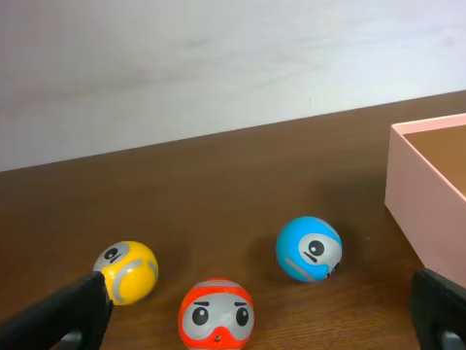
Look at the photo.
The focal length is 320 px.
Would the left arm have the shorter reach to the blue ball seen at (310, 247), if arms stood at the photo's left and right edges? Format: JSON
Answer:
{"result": "no"}
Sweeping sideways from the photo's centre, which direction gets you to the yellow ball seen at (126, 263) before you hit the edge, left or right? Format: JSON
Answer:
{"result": "left"}
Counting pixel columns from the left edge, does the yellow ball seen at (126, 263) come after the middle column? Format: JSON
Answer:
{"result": "no"}
